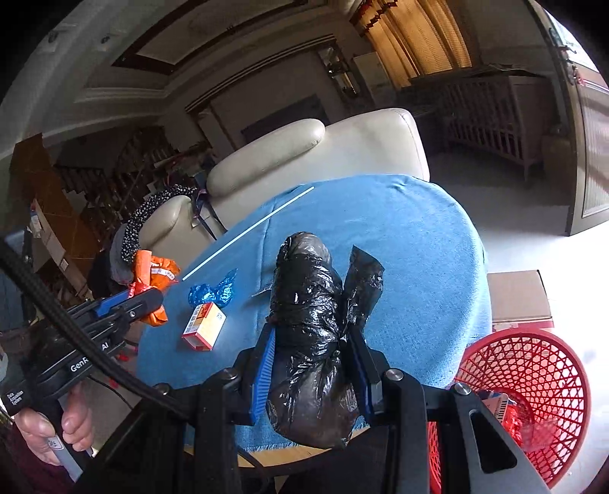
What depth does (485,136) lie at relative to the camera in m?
1.286

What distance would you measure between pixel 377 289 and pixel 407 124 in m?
0.890

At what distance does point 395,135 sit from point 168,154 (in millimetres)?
4892

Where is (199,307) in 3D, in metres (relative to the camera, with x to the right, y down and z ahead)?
(-0.214, 0.078, 0.418)

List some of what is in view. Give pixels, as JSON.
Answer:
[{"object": "red mesh basket", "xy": [533, 380]}]

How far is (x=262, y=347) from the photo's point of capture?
9.2 centimetres

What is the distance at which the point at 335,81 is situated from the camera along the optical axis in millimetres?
3543

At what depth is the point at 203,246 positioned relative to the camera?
39.91 inches

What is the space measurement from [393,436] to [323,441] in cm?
5.1

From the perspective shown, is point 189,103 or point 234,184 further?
point 189,103

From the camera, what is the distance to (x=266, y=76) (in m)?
3.438

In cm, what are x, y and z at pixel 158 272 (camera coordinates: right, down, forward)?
(-13.8, 0.4, 18.3)

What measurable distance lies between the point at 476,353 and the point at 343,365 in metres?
0.245

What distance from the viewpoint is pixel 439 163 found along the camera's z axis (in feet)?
6.357

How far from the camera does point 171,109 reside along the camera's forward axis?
352.1 centimetres

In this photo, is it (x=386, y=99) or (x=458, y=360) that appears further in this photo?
(x=386, y=99)

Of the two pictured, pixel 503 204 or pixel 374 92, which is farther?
pixel 374 92

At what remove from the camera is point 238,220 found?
0.953m
